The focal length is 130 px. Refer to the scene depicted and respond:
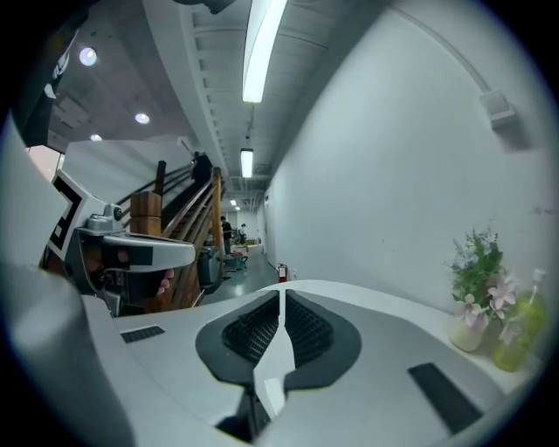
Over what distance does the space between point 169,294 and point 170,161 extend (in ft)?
12.521

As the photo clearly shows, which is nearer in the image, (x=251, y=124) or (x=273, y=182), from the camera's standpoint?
(x=251, y=124)

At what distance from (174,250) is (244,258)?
359.7cm

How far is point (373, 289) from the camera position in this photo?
0.547 metres

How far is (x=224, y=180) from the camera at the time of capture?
357.0 centimetres

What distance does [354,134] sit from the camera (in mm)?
619

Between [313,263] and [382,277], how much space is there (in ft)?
2.421

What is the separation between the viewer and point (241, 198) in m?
4.565

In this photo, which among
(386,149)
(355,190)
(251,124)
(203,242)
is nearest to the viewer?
(386,149)

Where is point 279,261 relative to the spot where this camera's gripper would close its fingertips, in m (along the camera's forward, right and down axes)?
(2.467, -0.054, 0.644)

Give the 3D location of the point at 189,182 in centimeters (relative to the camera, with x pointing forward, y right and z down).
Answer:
(407.9, -337.2, -158.4)

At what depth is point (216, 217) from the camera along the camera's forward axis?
8.710 feet

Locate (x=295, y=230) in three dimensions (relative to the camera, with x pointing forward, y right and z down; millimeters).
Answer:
(1673, 161, 46)

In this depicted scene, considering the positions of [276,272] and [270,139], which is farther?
[276,272]

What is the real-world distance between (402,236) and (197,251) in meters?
2.251

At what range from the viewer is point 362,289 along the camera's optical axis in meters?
0.526

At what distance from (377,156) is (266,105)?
169.1 centimetres

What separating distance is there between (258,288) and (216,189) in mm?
2184

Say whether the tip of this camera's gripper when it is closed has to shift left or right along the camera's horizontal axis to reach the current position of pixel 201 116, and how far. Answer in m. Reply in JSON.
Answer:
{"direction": "left", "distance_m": 1.005}

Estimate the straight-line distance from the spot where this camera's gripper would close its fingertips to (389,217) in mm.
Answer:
606

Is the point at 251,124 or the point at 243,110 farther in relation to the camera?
the point at 251,124

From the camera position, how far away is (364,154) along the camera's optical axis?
0.575m

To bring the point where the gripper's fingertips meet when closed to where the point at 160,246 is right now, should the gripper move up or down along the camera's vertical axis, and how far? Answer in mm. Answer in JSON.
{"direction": "up", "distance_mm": 32}

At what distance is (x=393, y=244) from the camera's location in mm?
463

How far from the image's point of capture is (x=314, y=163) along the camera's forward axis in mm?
1123

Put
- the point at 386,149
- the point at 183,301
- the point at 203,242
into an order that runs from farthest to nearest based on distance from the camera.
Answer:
the point at 203,242
the point at 183,301
the point at 386,149

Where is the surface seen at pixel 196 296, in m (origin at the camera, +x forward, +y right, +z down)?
(1.517, -1.211, 0.975)
